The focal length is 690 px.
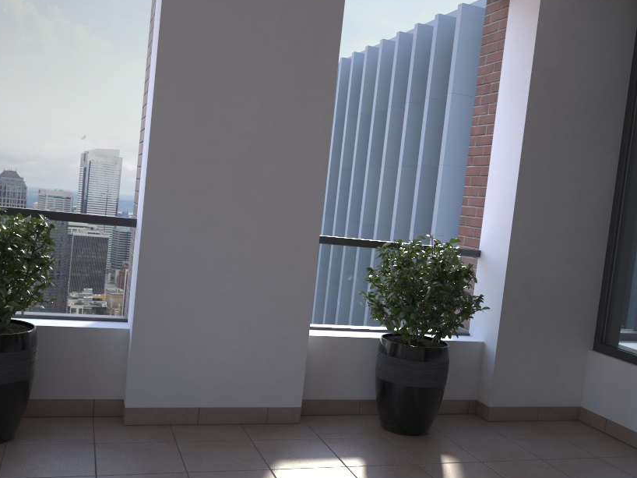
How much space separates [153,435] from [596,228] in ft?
10.3

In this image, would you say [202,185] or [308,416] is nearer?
[202,185]

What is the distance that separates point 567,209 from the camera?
15.0ft

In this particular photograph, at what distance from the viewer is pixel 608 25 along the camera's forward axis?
454 centimetres

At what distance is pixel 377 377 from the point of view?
4.12 metres

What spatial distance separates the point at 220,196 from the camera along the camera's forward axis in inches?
150

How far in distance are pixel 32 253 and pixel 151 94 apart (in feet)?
3.42

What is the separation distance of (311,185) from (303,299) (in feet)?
2.18

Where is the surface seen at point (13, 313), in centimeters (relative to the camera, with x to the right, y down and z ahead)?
(-147, 36, 337)

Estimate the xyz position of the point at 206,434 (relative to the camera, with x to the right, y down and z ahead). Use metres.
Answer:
(-0.60, 1.06, 3.73)

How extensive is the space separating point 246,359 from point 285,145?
1234 millimetres

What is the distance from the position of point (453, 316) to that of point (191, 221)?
154 centimetres

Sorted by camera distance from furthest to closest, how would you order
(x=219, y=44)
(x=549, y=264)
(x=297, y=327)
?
1. (x=549, y=264)
2. (x=297, y=327)
3. (x=219, y=44)

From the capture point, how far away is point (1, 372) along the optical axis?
3.22 metres

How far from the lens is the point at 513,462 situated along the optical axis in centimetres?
377

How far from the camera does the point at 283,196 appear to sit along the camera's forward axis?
3.92m

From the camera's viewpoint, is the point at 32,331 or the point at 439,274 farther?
the point at 439,274

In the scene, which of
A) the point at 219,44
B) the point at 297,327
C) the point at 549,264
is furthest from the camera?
the point at 549,264

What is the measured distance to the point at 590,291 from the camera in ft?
15.4

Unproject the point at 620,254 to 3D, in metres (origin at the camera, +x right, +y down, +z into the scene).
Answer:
(2.04, 0.11, 4.60)

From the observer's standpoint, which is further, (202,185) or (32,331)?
(202,185)

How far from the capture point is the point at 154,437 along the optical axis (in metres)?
3.61

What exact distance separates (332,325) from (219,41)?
1.87 metres
